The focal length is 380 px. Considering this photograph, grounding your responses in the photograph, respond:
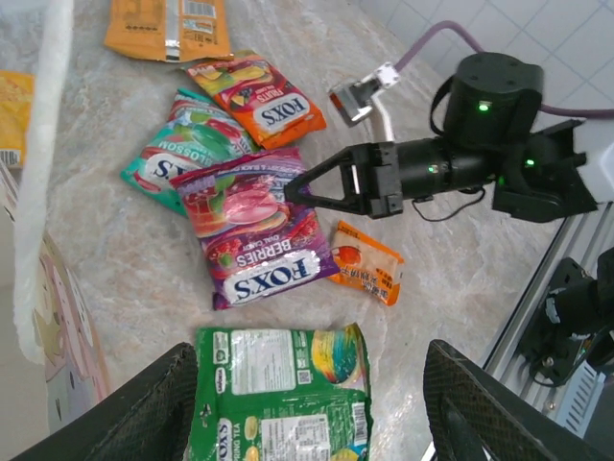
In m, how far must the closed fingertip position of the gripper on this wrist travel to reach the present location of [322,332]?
0.291

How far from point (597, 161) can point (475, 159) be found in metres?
0.090

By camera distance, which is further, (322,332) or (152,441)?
(322,332)

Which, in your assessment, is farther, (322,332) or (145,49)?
(145,49)

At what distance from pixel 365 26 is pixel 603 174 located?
53.3 centimetres

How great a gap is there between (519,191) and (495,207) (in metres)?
0.028

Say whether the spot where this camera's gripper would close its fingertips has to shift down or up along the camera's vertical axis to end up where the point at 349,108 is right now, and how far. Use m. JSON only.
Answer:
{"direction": "up", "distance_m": 0.146}

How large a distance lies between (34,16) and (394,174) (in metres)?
0.501

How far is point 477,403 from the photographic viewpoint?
0.067 metres

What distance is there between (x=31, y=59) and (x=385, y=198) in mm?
451

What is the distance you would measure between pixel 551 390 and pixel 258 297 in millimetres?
387

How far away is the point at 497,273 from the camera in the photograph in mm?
521

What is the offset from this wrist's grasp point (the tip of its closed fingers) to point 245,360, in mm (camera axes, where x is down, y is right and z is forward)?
(87, -58, 256)

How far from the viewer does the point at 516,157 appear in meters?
0.318

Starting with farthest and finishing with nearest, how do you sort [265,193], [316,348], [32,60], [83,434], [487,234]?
1. [487,234]
2. [32,60]
3. [265,193]
4. [316,348]
5. [83,434]

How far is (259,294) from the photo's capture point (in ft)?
1.232

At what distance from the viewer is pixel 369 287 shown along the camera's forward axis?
429 millimetres

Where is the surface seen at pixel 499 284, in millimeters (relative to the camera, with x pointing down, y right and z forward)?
(72, 265, 513)

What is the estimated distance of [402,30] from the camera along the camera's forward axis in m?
0.763

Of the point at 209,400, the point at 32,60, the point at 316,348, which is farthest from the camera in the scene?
the point at 32,60

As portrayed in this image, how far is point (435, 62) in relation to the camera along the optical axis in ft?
2.461

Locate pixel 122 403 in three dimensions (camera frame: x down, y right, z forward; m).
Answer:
(0.030, -0.032, 0.064)

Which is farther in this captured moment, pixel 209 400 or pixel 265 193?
pixel 265 193

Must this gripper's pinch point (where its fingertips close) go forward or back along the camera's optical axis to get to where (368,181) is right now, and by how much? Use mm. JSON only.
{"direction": "forward", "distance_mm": 250}

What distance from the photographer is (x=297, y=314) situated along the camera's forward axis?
0.406 m

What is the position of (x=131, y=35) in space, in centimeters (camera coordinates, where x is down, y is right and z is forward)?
(-24.8, -21.9, 46.9)

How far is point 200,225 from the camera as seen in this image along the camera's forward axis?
0.374 m
